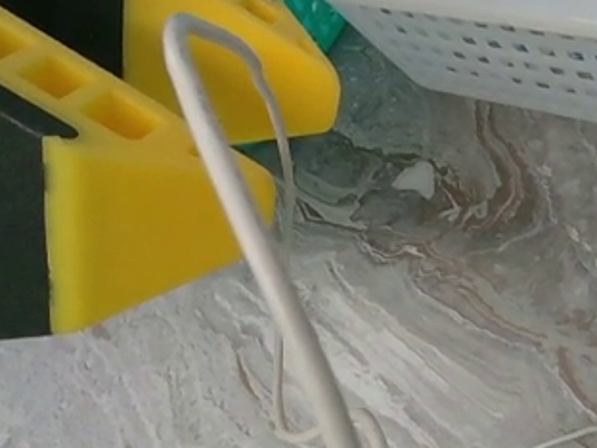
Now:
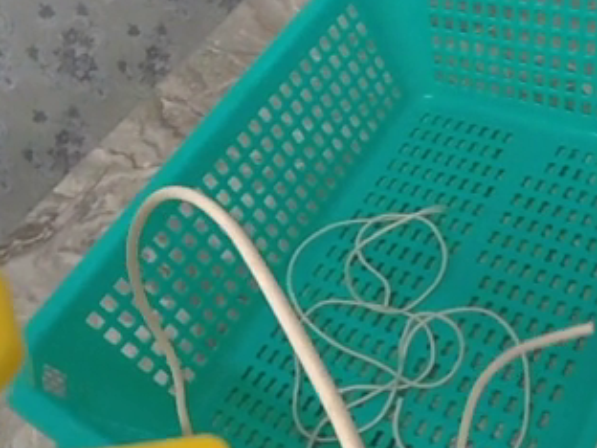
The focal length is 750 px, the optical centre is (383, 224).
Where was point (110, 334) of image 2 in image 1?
out of view
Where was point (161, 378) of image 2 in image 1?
hidden
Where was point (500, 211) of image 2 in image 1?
out of view
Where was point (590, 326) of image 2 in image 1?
out of view
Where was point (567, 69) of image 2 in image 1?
out of view
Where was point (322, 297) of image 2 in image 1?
out of view
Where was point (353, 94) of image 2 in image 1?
out of view
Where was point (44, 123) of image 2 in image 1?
out of view
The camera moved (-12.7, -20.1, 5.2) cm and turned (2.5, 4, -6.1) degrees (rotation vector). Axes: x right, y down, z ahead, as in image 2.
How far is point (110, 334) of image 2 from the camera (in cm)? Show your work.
In image 1: out of view, so can't triangulate
Depth ≈ 38.8 cm
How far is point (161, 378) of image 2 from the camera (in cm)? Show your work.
In image 1: hidden, so can't triangulate
Depth ≈ 40.2 cm
